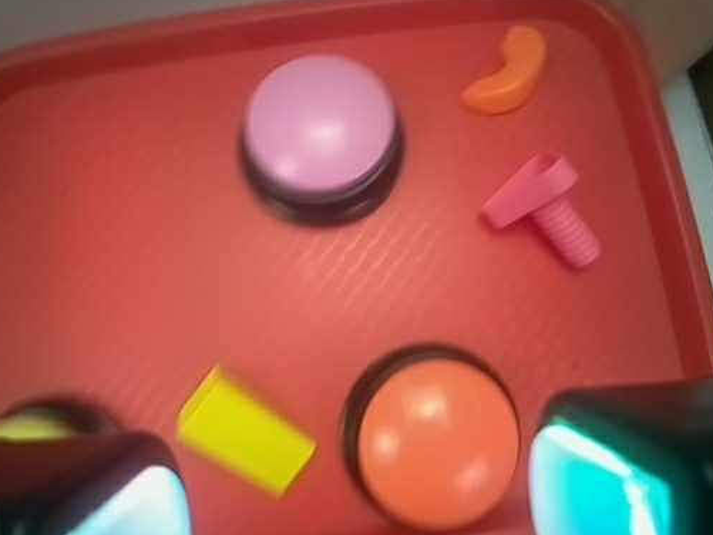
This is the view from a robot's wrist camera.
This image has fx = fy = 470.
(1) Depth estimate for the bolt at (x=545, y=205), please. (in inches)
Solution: The camera is 9.2 inches from the bolt at (x=545, y=205).
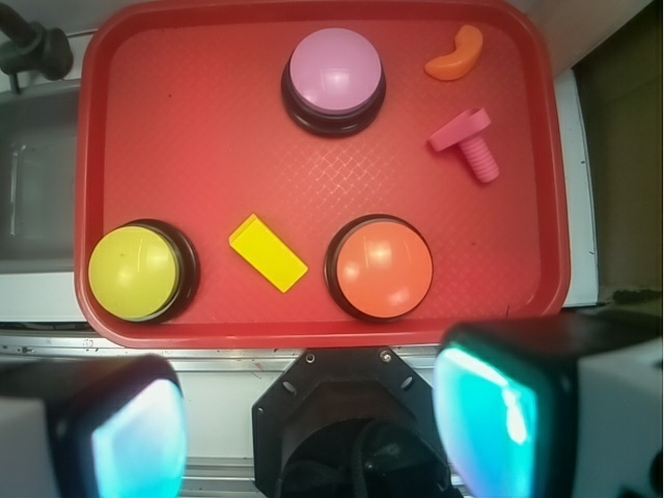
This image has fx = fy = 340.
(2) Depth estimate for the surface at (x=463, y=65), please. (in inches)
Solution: The camera is 11.1 inches from the surface at (x=463, y=65).
